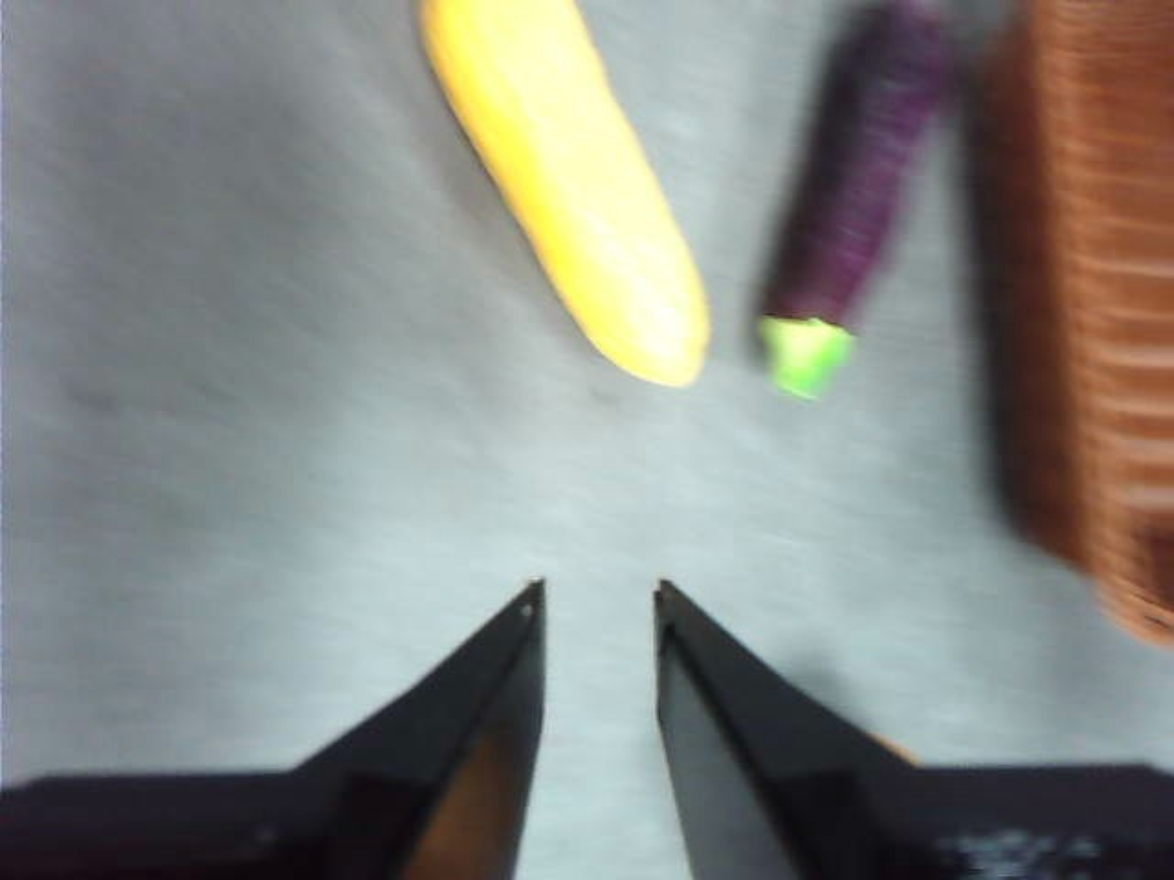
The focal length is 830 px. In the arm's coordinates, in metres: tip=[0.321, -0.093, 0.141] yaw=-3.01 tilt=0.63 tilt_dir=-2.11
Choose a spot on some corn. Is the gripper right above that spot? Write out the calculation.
Corn: pixel (569, 182)
Spot straight below the gripper: (421, 580)
Offset right in the picture ≈ 0.035 m
Offset up in the picture ≈ 0.116 m
Picture right, in the arm's axes = (cos(yaw), sin(yaw)) = (cos(-3.01), sin(-3.01)) = (-0.991, -0.131)
Picture up, in the arm's axes = (-sin(yaw), cos(yaw)) = (0.131, -0.991)
Move = offset right × picture right + offset up × picture up = 0.035 × (-0.991, -0.131) + 0.116 × (0.131, -0.991) = (-0.019, -0.120) m
Goal = tip + move = (0.321, -0.093) + (-0.019, -0.120) = (0.302, -0.213) m
Length of the move = √((-0.019)² + (-0.120)²) = 0.121 m
Lined up (within 0.02 m)? 0.121 ≥ 0.02, so no
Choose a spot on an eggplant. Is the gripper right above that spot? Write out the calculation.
Eggplant: pixel (859, 182)
Spot straight below the gripper: (421, 580)
Offset right in the picture ≈ 0.151 m
Offset up in the picture ≈ 0.140 m
Picture right, in the arm's axes = (cos(yaw), sin(yaw)) = (cos(-3.01), sin(-3.01)) = (-0.991, -0.131)
Picture up, in the arm's axes = (-sin(yaw), cos(yaw)) = (0.131, -0.991)
Move = offset right × picture right + offset up × picture up = 0.151 × (-0.991, -0.131) + 0.140 × (0.131, -0.991) = (-0.131, -0.159) m
Goal = tip + move = (0.321, -0.093) + (-0.131, -0.159) = (0.190, -0.252) m
Length of the move = √((-0.131)² + (-0.159)²) = 0.206 m
Lined up (within 0.02 m)? 0.206 ≥ 0.02, so no
